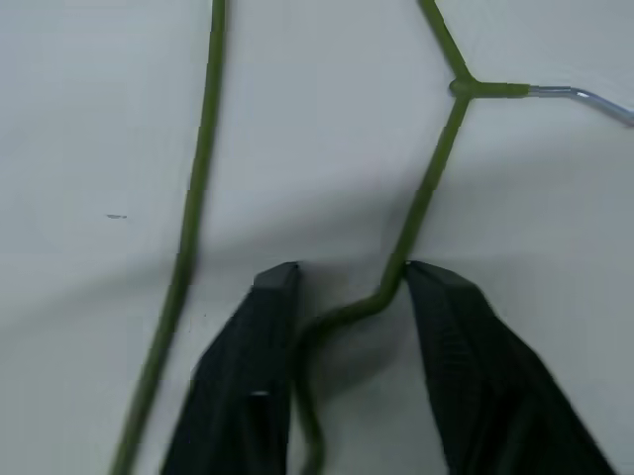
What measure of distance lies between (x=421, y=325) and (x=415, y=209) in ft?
0.111

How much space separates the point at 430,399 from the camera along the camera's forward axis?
80 millimetres

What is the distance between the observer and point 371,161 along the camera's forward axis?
0.105 metres

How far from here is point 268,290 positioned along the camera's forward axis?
0.254 ft

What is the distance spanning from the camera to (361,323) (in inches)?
3.88

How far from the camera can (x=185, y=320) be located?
100mm

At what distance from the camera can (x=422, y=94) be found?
0.107m

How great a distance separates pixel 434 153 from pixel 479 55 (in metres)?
0.034

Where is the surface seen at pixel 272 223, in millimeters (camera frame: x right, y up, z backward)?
(-10, 4, -103)

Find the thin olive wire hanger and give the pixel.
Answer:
[199,148]

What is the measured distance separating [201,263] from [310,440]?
5.1 centimetres

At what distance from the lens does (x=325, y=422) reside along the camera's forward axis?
9.0 centimetres

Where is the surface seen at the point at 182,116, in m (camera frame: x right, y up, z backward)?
(-0.037, 0.035, -0.109)

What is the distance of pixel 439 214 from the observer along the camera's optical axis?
0.337 ft

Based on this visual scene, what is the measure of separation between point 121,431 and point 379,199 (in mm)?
87
